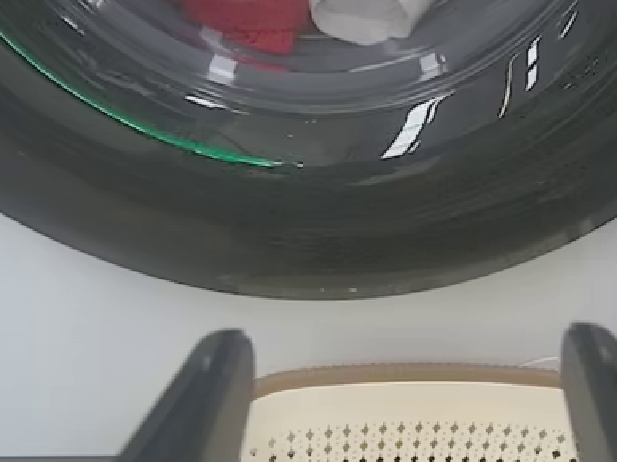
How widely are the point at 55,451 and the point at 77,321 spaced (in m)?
0.15

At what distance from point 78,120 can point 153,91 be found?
0.04 metres

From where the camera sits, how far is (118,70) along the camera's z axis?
41.2 centimetres

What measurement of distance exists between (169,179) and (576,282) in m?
0.27

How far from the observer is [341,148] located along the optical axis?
0.41 metres

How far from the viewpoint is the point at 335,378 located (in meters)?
0.52

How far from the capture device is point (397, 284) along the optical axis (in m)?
0.44

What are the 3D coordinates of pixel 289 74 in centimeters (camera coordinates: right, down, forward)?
(-0.9, -8.4, 43.8)

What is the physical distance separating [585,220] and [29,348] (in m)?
0.37

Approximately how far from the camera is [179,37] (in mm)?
449

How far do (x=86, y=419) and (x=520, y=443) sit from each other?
1.038 feet

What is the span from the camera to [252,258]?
43.3 cm

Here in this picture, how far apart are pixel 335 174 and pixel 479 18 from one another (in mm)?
122

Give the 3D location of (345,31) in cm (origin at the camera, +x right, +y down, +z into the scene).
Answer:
(2.4, -11.9, 48.1)

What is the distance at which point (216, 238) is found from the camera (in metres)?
0.42

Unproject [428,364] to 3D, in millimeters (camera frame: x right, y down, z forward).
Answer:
(85, 96, 540)

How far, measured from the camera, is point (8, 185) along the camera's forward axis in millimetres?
415

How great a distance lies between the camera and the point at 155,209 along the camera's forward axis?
42.0 cm
